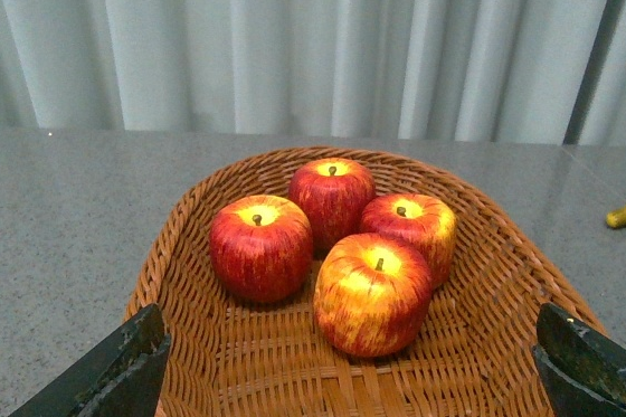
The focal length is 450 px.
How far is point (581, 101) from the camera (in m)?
0.63
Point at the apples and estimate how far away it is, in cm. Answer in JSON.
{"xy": [373, 292], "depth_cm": 24.2}
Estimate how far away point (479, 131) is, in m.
0.65
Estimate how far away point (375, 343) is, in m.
0.25
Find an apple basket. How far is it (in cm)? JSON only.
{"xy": [186, 277], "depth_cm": 28.2}
